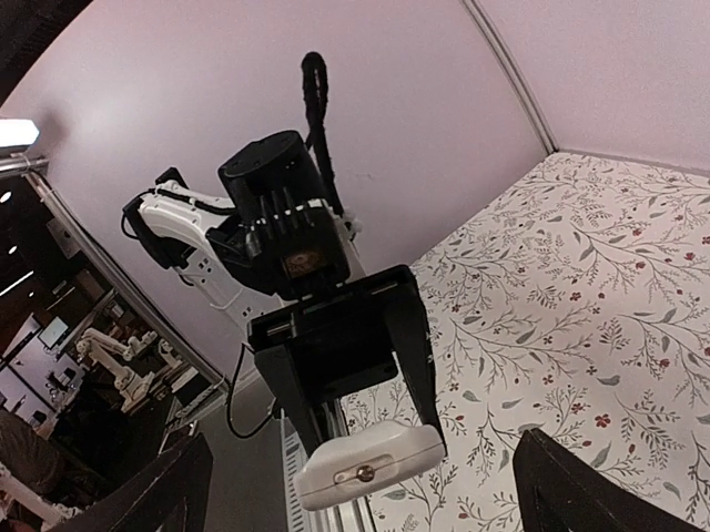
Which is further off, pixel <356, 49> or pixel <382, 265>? pixel <382, 265>
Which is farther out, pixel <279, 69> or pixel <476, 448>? pixel <279, 69>
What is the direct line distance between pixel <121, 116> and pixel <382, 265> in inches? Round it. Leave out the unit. 27
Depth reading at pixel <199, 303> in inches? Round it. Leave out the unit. 32
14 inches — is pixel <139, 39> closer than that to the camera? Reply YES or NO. NO
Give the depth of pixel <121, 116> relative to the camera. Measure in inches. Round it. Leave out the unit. 26
